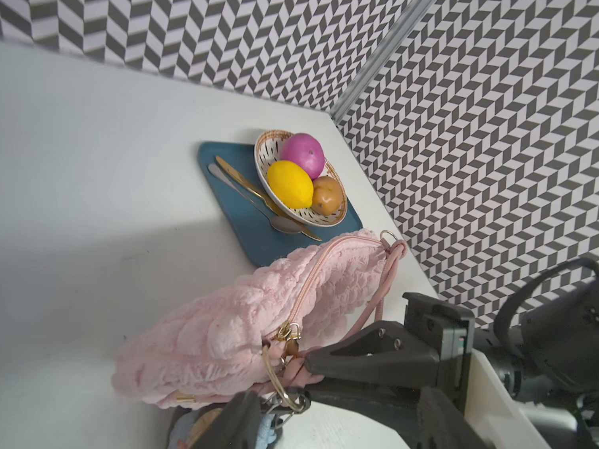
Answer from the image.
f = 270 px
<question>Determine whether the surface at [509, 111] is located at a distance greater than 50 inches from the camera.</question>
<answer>no</answer>
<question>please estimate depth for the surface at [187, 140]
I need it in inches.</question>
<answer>17.6 inches</answer>
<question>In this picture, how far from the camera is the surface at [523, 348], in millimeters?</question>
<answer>180 millimeters</answer>
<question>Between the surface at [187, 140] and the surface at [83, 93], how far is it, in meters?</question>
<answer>0.130 meters</answer>
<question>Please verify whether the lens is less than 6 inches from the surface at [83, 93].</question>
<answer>no</answer>
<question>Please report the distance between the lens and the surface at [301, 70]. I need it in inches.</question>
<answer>24.1 inches</answer>
